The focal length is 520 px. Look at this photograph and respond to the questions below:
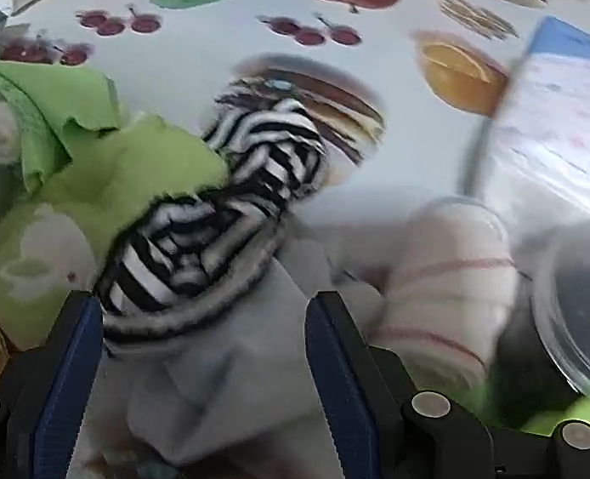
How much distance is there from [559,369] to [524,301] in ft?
0.11

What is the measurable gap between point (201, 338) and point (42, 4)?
0.33 meters

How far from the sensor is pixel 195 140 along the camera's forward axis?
0.631 ft

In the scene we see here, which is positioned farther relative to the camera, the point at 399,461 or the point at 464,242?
the point at 464,242

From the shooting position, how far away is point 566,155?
18.3cm

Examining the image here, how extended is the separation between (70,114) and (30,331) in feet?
0.31

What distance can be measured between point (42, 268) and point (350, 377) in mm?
128

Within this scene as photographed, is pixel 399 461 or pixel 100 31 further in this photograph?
pixel 100 31

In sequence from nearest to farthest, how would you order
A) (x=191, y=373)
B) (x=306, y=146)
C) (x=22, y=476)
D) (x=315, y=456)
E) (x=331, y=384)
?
(x=22, y=476) → (x=331, y=384) → (x=191, y=373) → (x=315, y=456) → (x=306, y=146)

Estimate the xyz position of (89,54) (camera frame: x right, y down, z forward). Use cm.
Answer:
(-13.1, -11.9, 30.4)

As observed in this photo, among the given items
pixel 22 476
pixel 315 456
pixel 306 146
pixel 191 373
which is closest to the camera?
pixel 22 476

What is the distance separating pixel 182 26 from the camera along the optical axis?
33.0cm

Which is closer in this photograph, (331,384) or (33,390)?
(33,390)

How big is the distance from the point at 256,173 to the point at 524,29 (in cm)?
29.5

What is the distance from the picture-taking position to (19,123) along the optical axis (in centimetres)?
18.1

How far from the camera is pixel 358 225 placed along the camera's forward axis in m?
0.24

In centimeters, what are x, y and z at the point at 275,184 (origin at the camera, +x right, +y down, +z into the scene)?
(-0.8, -2.2, 21.1)

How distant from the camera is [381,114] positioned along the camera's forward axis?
287mm

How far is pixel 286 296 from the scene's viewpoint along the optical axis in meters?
0.17

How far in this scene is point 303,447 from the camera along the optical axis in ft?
0.59

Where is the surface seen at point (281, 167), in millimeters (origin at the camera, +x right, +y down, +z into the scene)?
(-5, -29, 212)

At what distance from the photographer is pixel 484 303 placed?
17.2cm

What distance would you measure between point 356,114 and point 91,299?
0.21 meters
